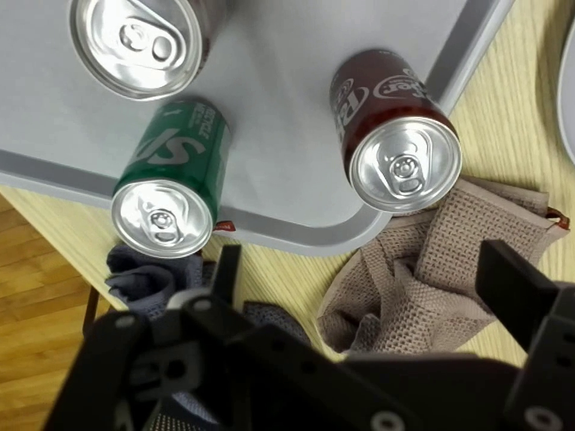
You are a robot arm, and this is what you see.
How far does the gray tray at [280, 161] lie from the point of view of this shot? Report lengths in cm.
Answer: 32.9 centimeters
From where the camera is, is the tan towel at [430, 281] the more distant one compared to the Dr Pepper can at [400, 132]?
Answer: yes
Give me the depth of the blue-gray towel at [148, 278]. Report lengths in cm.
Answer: 36.3 centimeters
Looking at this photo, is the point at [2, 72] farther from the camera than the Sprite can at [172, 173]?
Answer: yes
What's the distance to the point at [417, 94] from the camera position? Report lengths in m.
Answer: 0.215 meters
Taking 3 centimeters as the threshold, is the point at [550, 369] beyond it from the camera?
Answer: yes
